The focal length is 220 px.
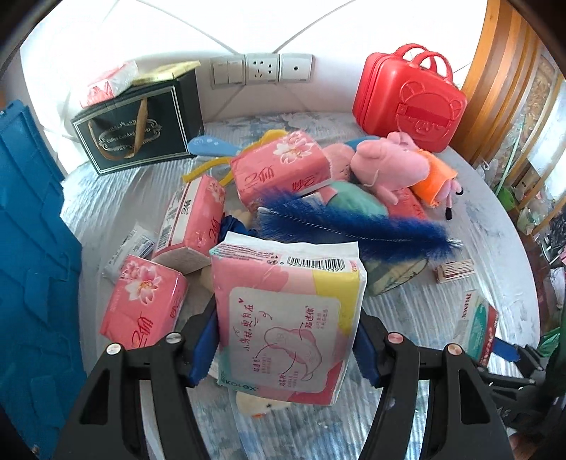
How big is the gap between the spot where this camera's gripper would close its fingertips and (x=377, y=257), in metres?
0.16

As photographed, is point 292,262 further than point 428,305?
No

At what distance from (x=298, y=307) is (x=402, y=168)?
10.51 inches

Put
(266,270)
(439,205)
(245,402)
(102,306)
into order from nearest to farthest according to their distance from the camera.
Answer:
(266,270) < (245,402) < (102,306) < (439,205)

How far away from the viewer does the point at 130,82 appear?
10.05 inches

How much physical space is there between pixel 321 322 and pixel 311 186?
20.8 centimetres

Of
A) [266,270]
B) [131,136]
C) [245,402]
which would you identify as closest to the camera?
[266,270]

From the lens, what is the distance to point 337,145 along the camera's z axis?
0.32 m

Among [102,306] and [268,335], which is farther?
[102,306]

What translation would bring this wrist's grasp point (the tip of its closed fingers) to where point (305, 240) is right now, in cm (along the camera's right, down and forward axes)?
(2.3, -3.4, 7.8)

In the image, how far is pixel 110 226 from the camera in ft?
1.03

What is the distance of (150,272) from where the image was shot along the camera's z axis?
0.742ft

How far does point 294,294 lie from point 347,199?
21.5 centimetres

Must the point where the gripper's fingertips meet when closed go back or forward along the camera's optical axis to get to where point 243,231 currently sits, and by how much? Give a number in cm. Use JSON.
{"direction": "forward", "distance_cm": 12.3}

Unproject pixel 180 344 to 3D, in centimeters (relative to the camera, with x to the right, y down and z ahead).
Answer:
(-3.9, 4.0, 7.0)

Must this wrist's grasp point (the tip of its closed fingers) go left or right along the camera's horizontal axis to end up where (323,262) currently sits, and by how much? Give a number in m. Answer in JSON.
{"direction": "right", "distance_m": 0.018}

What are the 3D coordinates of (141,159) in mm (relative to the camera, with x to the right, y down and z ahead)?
(-304, -174, 377)

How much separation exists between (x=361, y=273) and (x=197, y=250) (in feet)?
0.62

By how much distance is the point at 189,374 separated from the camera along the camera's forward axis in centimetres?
6.0

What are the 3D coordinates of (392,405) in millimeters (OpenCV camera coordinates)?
(31, 47, 42)

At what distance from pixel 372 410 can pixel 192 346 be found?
0.27 meters

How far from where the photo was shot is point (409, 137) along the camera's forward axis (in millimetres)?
408

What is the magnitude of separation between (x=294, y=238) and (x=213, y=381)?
198mm

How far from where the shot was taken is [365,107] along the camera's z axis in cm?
42.7

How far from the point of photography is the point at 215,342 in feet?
0.30

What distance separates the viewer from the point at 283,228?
20.1cm

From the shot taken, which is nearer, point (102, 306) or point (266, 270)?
point (266, 270)
